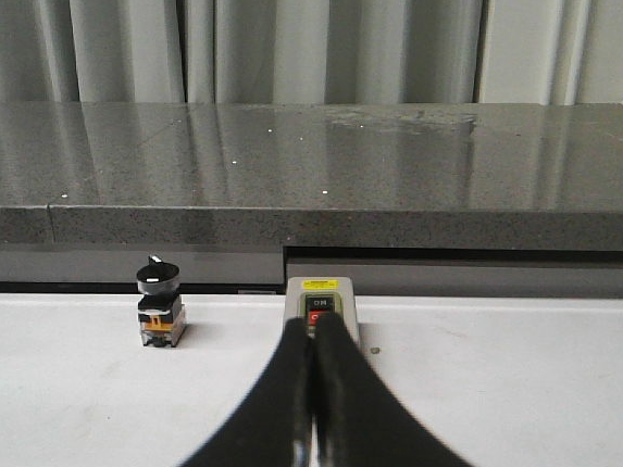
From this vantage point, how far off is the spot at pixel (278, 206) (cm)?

Approximately 51.3 cm.

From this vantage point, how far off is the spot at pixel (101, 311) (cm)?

Approximately 52.1 cm.

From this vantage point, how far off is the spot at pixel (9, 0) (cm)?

Approximately 106.9 cm.

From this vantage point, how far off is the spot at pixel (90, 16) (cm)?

Approximately 105.2 cm.

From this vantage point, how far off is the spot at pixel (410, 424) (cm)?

Approximately 7.5 cm.

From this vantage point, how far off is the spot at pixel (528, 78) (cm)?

Approximately 107.1 cm.

